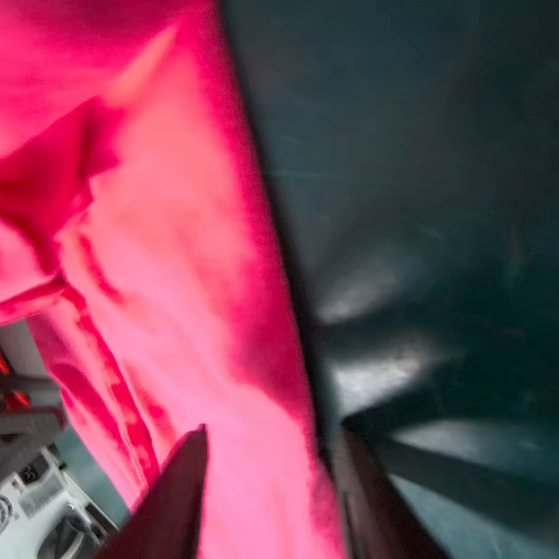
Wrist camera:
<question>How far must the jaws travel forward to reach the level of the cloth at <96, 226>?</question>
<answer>49 mm</answer>
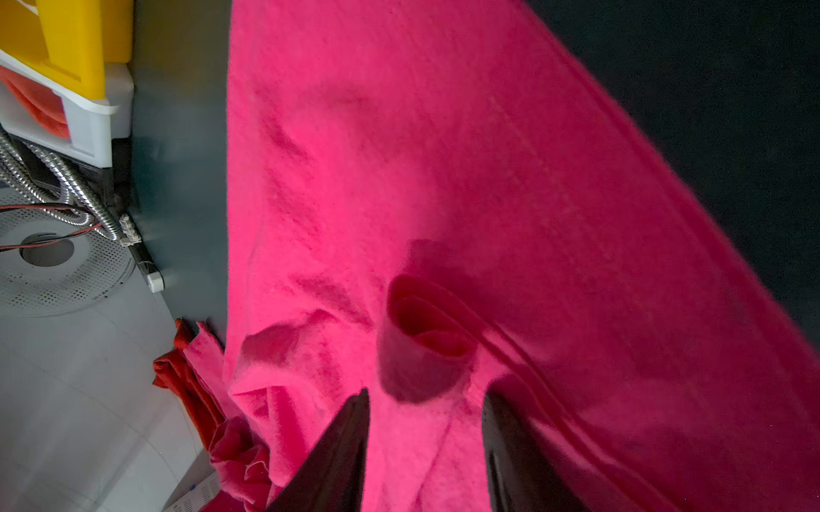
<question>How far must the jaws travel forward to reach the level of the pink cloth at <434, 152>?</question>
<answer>26 mm</answer>
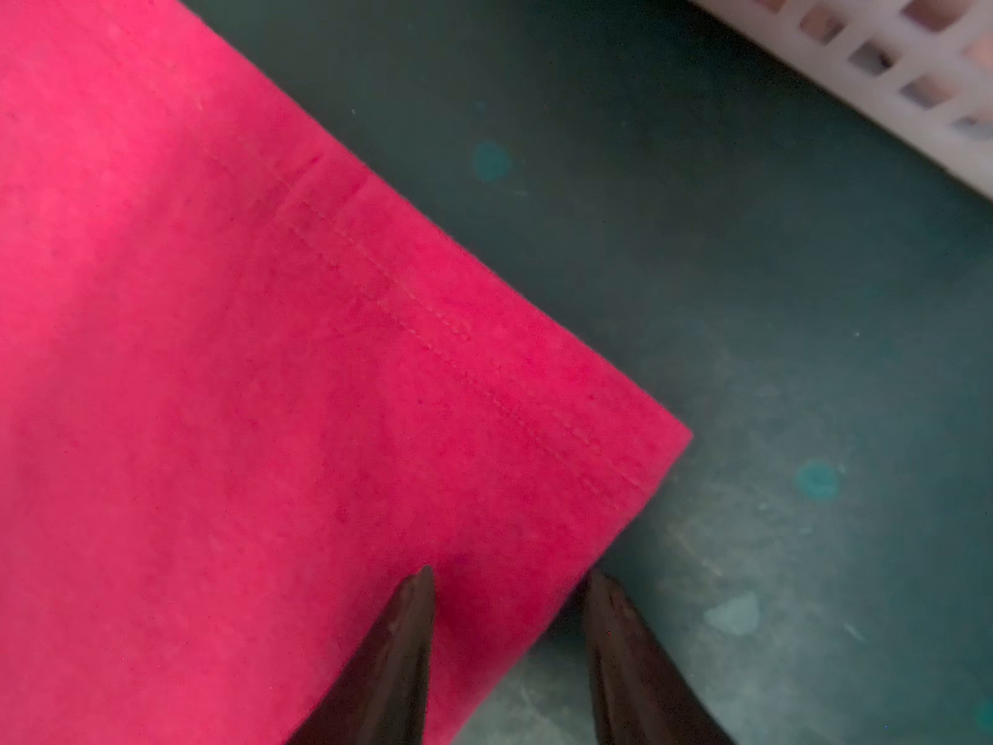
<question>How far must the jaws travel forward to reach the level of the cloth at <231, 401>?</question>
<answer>27 mm</answer>
